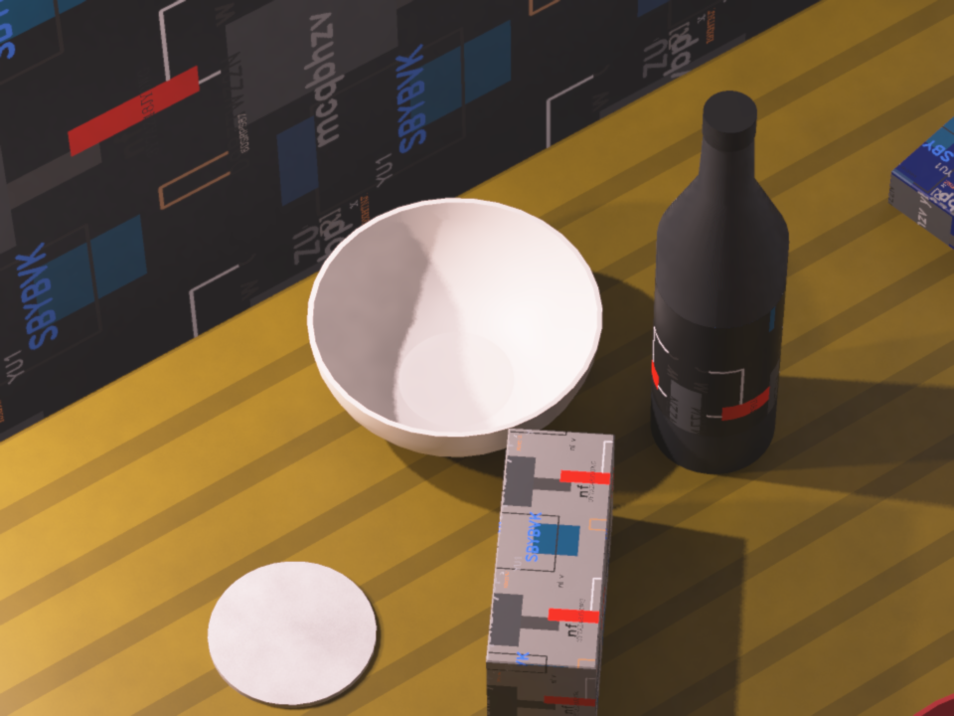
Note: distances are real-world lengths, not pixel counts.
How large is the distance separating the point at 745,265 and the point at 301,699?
363mm

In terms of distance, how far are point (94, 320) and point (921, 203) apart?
65.8 cm

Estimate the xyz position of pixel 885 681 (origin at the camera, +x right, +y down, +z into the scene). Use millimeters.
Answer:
(238, 188, 2560)

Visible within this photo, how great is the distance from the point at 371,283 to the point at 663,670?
313mm

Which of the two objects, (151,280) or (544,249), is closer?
(544,249)

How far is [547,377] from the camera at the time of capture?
267.4 centimetres

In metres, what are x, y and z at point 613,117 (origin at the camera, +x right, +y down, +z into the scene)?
(0.087, -0.153, 2.807)

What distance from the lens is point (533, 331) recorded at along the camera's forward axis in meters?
2.694

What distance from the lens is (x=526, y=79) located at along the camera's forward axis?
10.499 feet

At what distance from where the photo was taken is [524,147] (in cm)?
326.4

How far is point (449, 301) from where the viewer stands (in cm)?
271.0

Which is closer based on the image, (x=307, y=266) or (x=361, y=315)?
(x=361, y=315)

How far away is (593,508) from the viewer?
2.530 metres

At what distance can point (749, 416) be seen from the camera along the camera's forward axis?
8.548 feet

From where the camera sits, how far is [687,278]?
8.196 ft

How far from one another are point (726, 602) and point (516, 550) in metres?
0.152

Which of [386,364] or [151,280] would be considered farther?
[151,280]
